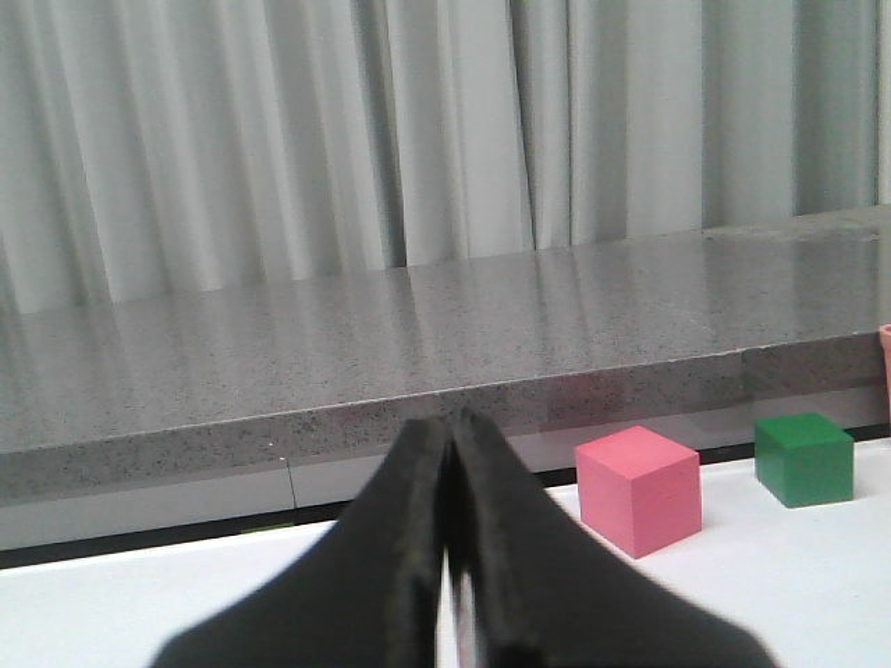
<question>If this photo were turned upside down, would the pink cube @ column 638, row 476 show up to the right or left of the green cube @ column 802, row 452?</question>
<answer>Right</answer>
<question>Would a person facing the camera need to reach to their left to get the pink cube @ column 638, row 476?</question>
<answer>Yes</answer>
<question>Is the green cube @ column 802, row 452 more or less of a hazard to an arm working on the right side of the view than to one on the left?</question>
<answer>More</answer>
